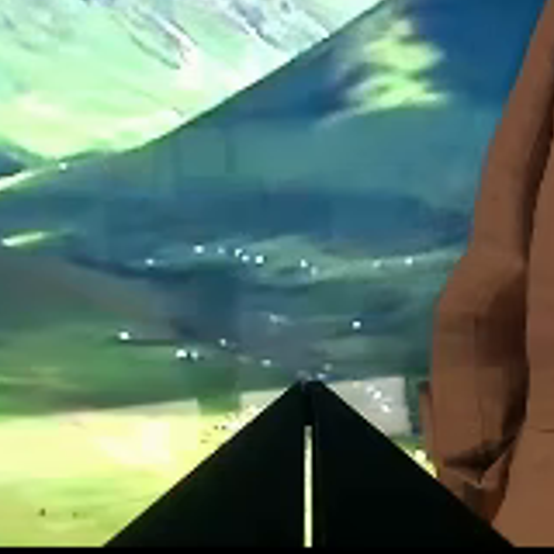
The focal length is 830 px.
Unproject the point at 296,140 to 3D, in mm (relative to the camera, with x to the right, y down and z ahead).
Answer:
(6, -43, 260)

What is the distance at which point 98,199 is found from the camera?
0.260 m

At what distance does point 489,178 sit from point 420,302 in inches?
1.85

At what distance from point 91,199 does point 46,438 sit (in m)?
0.090

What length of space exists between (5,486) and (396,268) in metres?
0.159

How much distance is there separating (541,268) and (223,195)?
106 millimetres

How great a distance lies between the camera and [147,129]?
254 mm

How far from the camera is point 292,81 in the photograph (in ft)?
0.832

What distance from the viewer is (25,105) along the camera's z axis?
0.250 m

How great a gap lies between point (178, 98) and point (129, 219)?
0.041m

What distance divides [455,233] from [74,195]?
123mm

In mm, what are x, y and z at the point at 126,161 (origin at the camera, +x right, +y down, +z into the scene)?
(-46, -36, 257)

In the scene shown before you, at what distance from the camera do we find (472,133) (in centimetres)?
26.5

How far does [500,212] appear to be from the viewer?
0.884 feet

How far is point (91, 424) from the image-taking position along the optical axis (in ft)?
0.954

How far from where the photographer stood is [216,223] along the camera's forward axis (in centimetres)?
26.6

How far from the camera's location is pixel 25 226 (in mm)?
261

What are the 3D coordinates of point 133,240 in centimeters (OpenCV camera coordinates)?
(-4.6, -1.2, 26.6)
